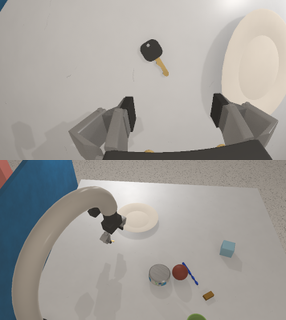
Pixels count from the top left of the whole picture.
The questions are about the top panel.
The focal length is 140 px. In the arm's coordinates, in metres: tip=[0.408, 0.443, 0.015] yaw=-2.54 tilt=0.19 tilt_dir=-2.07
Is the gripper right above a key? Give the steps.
Key: pixel (153, 54)
Going straight down, the gripper lands at: (162, 86)
Gap right in the image: about -0.010 m
Gap up in the image: about 0.044 m
Image right, in the arm's axes = (cos(yaw), sin(yaw)) = (cos(-2.54), sin(-2.54)) = (-0.824, -0.566)
Image up, in the arm's axes = (-sin(yaw), cos(yaw)) = (0.566, -0.824)
Move = gap right * image right + gap up * image up = -0.010 * (-0.824, -0.566) + 0.044 * (0.566, -0.824) = (0.033, -0.031) m
Target = tip + move = (0.408, 0.443) + (0.033, -0.031) = (0.441, 0.412) m
Length of the move = sqrt(0.033^2 + (-0.031)^2) = 0.045 m
Lined up (within 0.02 m)? 0.045 >= 0.02, so no
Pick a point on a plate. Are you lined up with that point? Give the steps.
Plate: pixel (259, 62)
Going straight down, the gripper lands at: (162, 86)
Gap right in the image: about 0.170 m
Gap up in the image: about 0.027 m
Image right, in the arm's axes = (cos(yaw), sin(yaw)) = (cos(-2.54), sin(-2.54)) = (-0.824, -0.566)
Image up, in the arm's axes = (-sin(yaw), cos(yaw)) = (0.566, -0.824)
Move = gap right * image right + gap up * image up = 0.170 * (-0.824, -0.566) + 0.027 * (0.566, -0.824) = (-0.125, -0.118) m
Target = tip + move = (0.408, 0.443) + (-0.125, -0.118) = (0.283, 0.325) m
Length of the move = sqrt((-0.125)^2 + (-0.118)^2) = 0.172 m
Lined up (within 0.02 m)? 0.172 >= 0.02, so no
